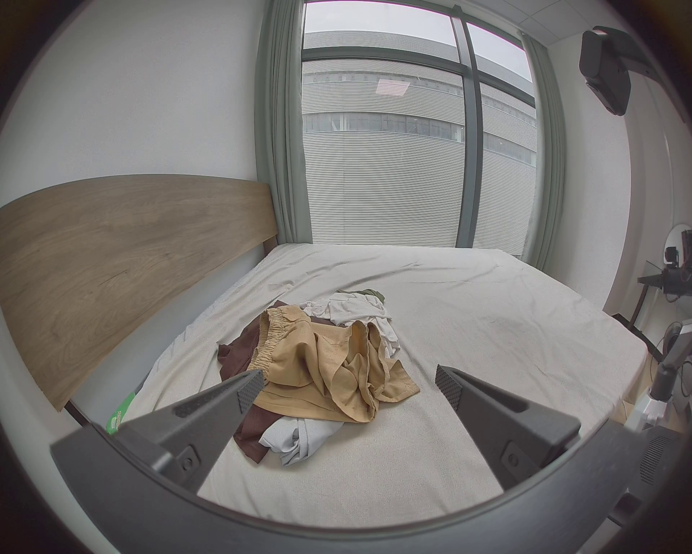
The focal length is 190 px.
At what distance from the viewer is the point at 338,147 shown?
4.158ft

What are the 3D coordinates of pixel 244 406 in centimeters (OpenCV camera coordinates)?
(-4.8, 6.1, 7.1)

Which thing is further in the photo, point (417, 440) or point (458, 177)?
point (458, 177)

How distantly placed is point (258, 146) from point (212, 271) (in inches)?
40.75

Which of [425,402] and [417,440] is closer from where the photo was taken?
[417,440]

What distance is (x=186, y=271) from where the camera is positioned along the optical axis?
51.6 centimetres

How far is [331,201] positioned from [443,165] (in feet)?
3.277

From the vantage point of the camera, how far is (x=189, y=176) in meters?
0.509

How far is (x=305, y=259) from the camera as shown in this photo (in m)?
1.062

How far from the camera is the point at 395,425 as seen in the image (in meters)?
0.274

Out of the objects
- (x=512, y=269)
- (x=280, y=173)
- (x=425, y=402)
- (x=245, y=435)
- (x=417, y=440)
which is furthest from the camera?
(x=280, y=173)

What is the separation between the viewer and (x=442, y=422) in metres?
0.266

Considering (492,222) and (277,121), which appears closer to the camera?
(277,121)

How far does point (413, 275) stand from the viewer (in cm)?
87.5

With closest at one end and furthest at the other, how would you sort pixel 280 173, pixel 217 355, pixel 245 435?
pixel 245 435
pixel 217 355
pixel 280 173

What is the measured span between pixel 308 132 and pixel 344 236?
892 mm

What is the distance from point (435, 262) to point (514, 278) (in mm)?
485

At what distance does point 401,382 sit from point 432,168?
1.592 m

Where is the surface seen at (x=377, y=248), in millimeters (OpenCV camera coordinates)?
(224, -205, 1317)

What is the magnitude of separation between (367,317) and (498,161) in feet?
5.906

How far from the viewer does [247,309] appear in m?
0.580

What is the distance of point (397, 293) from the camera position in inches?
28.08

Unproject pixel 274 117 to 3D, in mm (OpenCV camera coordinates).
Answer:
(-491, -1105, 999)
